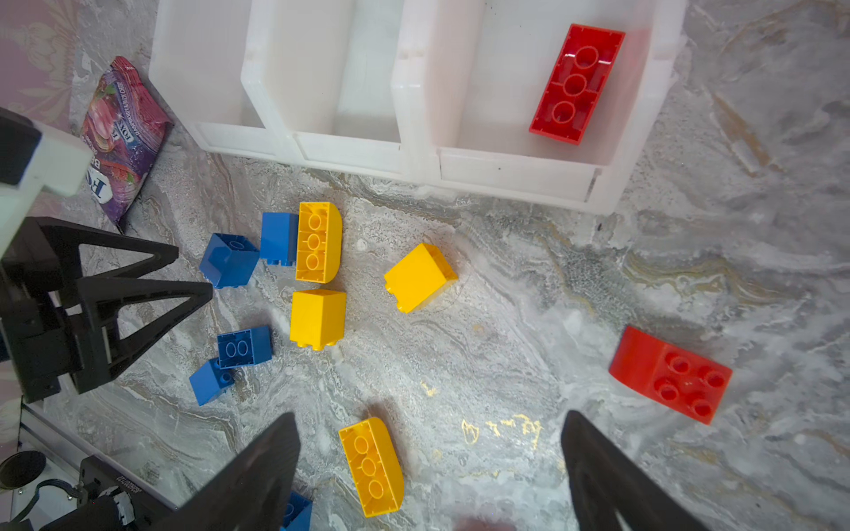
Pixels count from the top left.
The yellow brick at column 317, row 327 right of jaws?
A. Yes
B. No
B
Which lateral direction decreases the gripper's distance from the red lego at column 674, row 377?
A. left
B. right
B
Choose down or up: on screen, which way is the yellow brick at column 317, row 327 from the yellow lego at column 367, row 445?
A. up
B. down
A
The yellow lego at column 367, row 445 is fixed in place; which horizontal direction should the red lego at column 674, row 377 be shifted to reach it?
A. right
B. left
B
